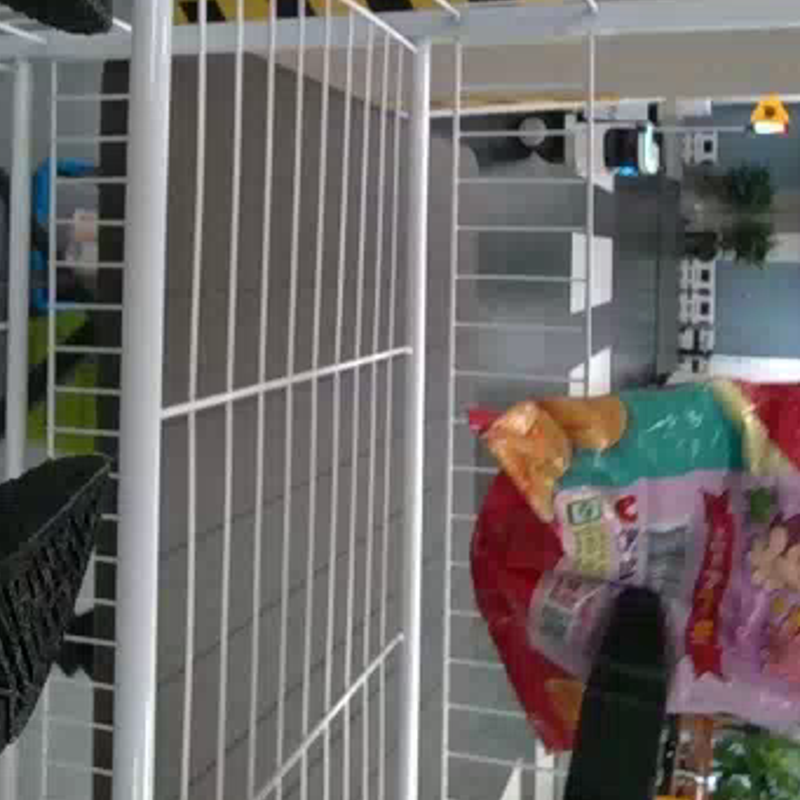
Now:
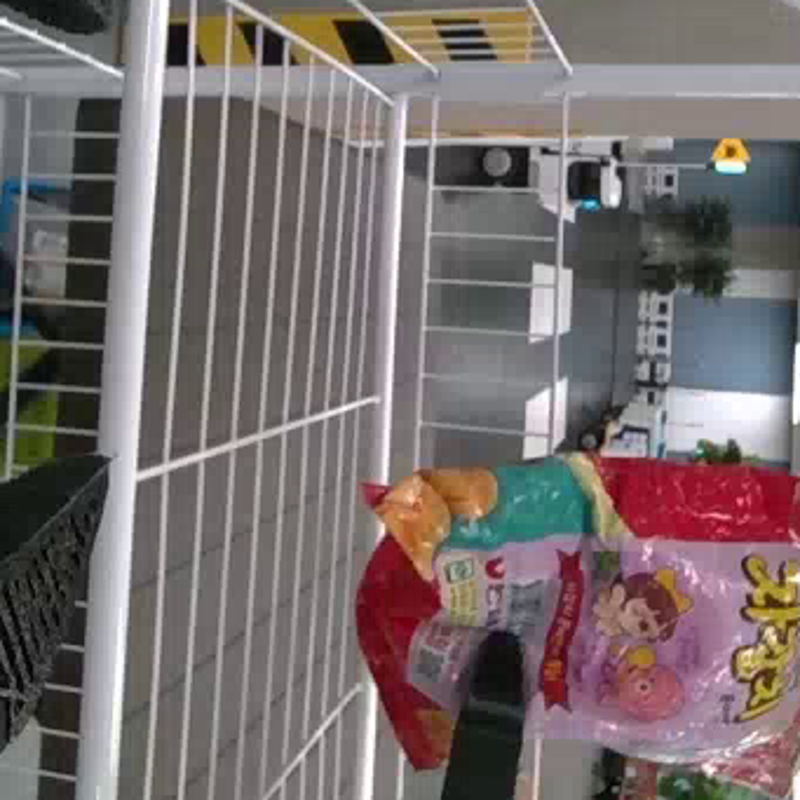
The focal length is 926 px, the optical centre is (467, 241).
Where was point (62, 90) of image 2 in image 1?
[87, 53]
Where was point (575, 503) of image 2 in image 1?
moved
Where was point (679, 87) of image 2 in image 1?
[708, 20]
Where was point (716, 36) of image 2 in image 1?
out of view
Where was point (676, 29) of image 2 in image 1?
out of view
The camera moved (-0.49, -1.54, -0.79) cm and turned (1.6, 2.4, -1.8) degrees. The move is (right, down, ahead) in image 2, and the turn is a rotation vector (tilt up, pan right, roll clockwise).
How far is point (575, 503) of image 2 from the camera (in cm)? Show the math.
Match in image 1: it moved, so can't triangulate
Depth ≈ 38.3 cm
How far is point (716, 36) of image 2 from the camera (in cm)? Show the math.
Match in image 1: out of view, so can't triangulate
Depth ≈ 149.4 cm
